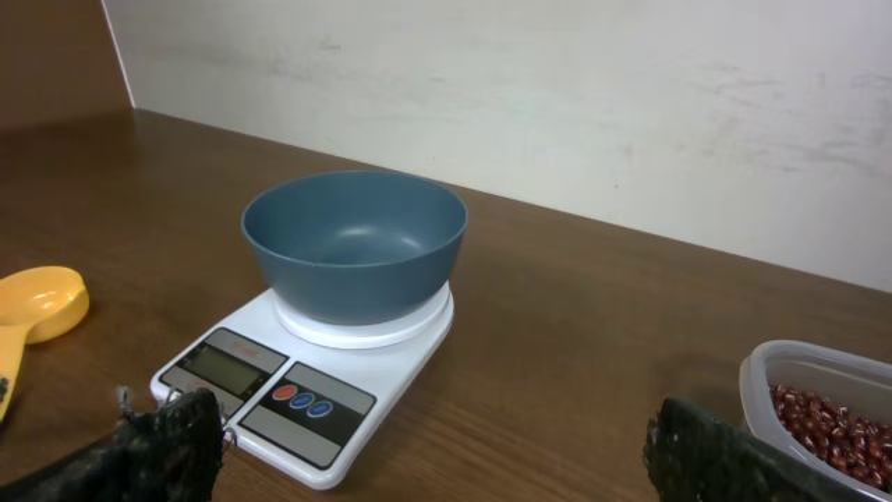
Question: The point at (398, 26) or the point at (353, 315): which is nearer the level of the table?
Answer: It's the point at (353, 315).

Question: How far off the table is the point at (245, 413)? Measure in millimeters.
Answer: It's 17 mm up.

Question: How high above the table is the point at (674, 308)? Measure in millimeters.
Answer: It's 0 mm up.

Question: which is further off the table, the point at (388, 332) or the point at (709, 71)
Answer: It's the point at (709, 71).

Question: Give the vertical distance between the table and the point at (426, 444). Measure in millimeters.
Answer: It's 0 mm up.

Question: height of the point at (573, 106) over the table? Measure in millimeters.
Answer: Its height is 141 mm.

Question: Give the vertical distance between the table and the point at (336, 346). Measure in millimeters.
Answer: Its height is 29 mm.

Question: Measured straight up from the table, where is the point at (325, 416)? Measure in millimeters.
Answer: It's 20 mm up.

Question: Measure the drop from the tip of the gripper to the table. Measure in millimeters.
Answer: The drop is 176 mm.

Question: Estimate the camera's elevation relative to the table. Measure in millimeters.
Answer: It's 253 mm up.

